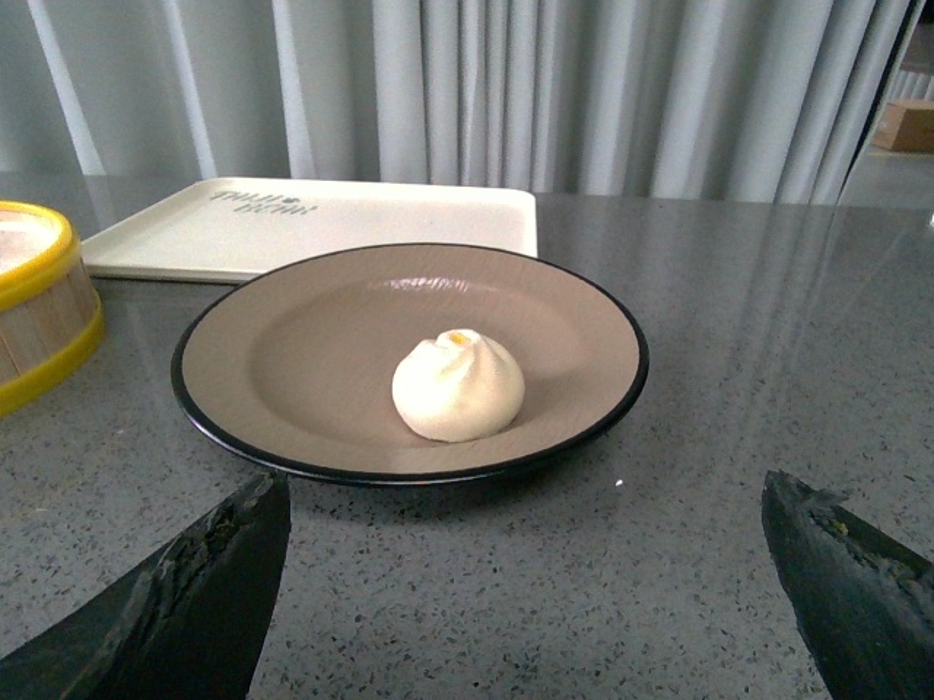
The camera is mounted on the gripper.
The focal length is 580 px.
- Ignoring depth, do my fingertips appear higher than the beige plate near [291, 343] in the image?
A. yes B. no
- B
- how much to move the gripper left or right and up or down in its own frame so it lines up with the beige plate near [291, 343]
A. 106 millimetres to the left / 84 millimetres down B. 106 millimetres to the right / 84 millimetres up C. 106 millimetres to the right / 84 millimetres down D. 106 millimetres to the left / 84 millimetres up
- A
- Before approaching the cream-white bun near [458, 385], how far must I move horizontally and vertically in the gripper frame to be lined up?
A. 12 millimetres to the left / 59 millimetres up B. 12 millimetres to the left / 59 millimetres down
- B
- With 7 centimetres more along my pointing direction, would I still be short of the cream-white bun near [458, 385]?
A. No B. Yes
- B
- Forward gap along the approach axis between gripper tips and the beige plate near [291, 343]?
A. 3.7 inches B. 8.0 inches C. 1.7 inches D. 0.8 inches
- B
